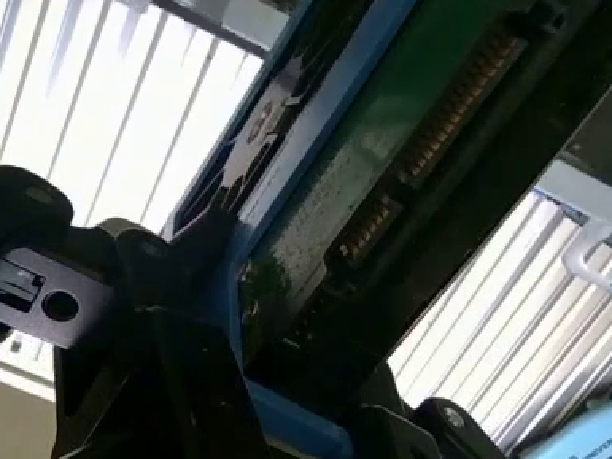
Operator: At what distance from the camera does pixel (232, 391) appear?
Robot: Maybe 8.6 centimetres.
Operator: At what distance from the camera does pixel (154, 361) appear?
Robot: Maybe 8.5 centimetres.
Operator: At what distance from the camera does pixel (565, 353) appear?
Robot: Maybe 55.8 centimetres.
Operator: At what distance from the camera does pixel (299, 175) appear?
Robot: Maybe 13.0 centimetres.
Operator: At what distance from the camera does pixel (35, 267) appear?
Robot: Maybe 10.0 centimetres.
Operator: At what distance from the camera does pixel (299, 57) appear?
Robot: Maybe 17.0 centimetres.
